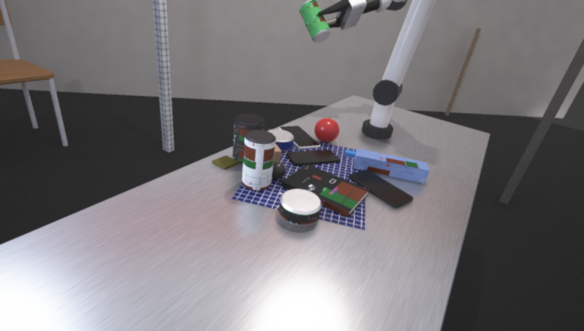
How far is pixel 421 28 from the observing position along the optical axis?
928 mm

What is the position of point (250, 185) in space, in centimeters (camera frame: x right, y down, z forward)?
(-9.1, 4.4, 69.8)

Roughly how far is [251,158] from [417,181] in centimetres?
45.3

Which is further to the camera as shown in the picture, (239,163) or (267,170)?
(239,163)

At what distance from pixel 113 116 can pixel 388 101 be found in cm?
230.6

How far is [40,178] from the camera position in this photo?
1.71 m

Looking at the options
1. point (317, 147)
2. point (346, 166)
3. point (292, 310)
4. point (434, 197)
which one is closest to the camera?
point (292, 310)

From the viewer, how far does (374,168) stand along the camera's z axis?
85.0cm

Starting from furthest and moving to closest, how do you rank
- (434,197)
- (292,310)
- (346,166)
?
(346,166) → (434,197) → (292,310)

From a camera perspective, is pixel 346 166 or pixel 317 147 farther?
pixel 317 147

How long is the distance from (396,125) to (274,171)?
2.220 feet

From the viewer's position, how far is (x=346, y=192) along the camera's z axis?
2.373 ft

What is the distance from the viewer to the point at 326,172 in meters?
0.80

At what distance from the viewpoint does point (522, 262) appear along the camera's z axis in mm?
1610

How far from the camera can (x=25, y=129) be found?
2.17 meters

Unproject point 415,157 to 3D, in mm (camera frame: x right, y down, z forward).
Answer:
(381, -24, 984)

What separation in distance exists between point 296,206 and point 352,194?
0.17m

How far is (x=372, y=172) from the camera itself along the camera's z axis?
2.817 feet

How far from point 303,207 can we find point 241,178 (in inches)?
7.84

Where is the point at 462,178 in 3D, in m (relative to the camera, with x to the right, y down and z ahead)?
(0.480, 0.036, 0.899)

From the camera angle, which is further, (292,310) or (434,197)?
(434,197)

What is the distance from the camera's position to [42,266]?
46.6 cm

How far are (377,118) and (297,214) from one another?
0.60 m
